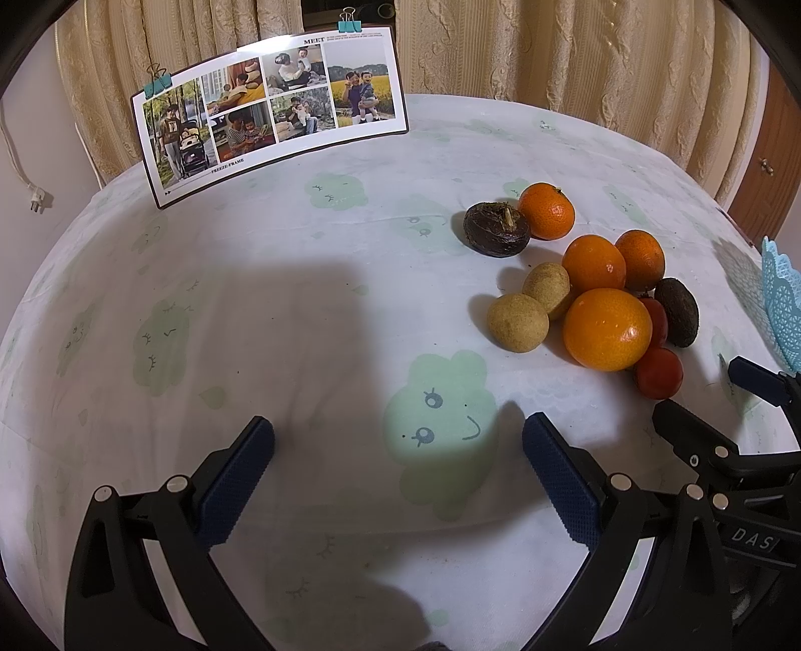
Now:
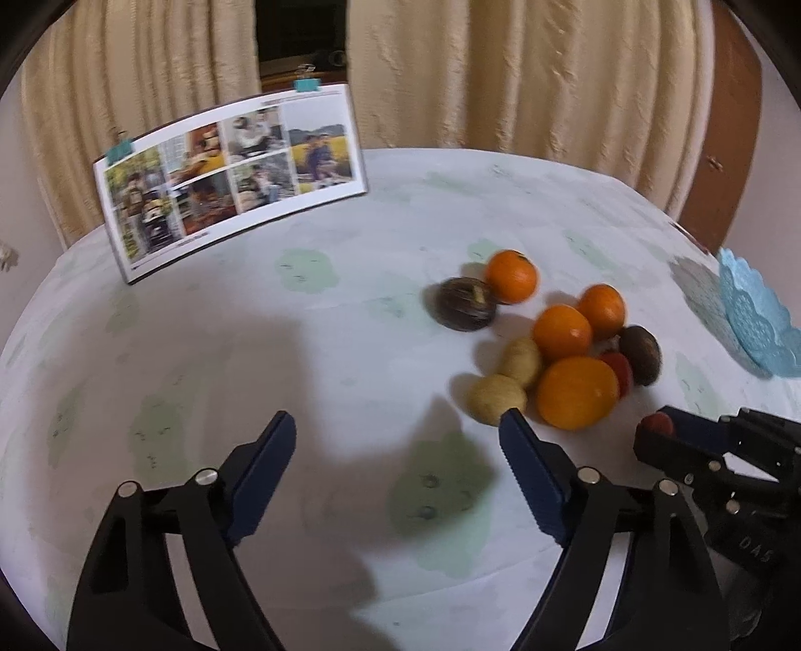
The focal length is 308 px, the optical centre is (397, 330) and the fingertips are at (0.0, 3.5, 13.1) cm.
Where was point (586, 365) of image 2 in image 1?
[621, 297]
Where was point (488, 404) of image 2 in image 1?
[508, 321]
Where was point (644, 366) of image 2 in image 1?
[680, 321]
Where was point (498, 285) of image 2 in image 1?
[532, 215]
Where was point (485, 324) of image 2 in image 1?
[514, 250]
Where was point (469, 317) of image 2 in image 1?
[497, 239]
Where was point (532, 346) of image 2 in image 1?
[563, 272]
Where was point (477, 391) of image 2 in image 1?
[497, 307]
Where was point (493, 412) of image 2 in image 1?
[512, 331]
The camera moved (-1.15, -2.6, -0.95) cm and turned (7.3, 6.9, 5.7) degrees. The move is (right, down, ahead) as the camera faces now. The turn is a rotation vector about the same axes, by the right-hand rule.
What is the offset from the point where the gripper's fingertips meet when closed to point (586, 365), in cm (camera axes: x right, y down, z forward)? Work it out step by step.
Match in image 1: (621, 297)
Lens distortion: too large to triangulate
Estimated depth ≈ 13.0 cm
Right of the camera ≈ 9.3 cm
Down from the camera ≈ 1.7 cm
Offset = (right, down, depth) - fingertips = (9.3, 1.7, 13.0) - (0.0, 3.5, 13.1) = (9.3, -1.8, -0.1) cm
Is that point where the fingertips would close? no
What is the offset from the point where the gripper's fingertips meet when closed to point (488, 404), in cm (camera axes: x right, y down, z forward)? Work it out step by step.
Match in image 1: (508, 321)
Lens distortion: too large to triangulate
Estimated depth ≈ 13.7 cm
Right of the camera ≈ 4.3 cm
Down from the camera ≈ 3.5 cm
Offset = (right, down, depth) - fingertips = (4.3, 3.5, 13.7) - (0.0, 3.5, 13.1) = (4.3, 0.0, 0.6) cm
Is that point where the fingertips would close? maybe
